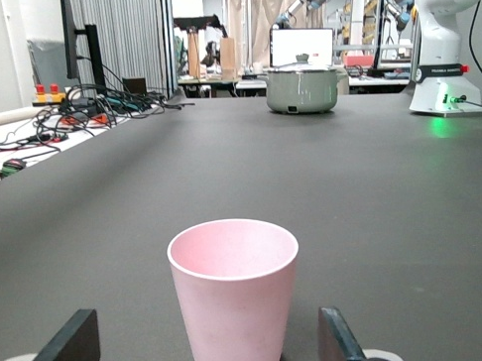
Fingertips to the cup seen at <232, 295>: how far?
1: 0.8cm
2: 1.6cm
3: 3.3cm
4: 6.9cm
Answer: 3: 3.3cm
